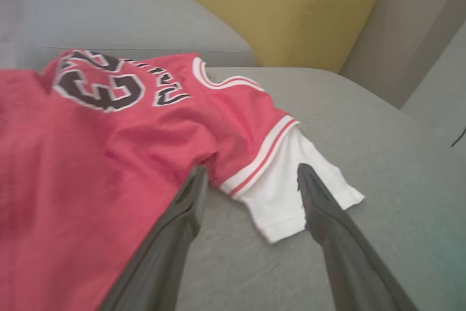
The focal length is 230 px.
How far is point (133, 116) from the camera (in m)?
0.199
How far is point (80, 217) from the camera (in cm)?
13.2
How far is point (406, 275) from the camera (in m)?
0.209
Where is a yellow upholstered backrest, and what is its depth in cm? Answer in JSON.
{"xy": [298, 12], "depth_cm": 61.5}
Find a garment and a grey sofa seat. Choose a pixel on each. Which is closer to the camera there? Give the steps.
Garment: at (102, 126), depth: about 18.5 cm
Grey sofa seat: at (120, 15), depth: about 54.0 cm
Compare the depths: 18.5 < 54.0
Answer: garment
